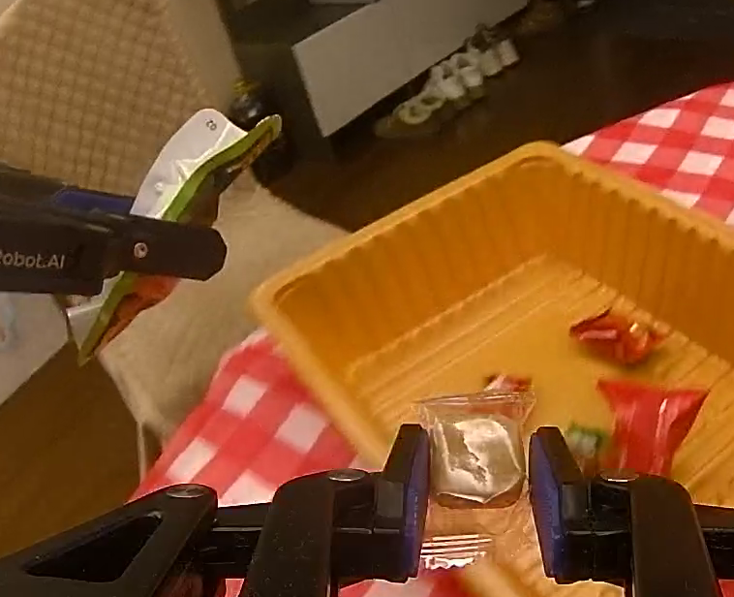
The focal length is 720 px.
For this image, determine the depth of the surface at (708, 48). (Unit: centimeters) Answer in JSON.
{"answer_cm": 223.8}
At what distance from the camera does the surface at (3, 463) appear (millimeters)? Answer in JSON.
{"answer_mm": 1657}
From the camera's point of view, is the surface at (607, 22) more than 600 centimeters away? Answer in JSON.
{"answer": false}
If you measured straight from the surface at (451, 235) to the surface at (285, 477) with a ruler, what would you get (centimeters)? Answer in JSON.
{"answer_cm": 17.2}
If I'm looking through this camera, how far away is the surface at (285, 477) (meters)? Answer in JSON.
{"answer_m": 0.381}
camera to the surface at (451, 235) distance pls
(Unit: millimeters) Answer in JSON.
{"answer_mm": 432}
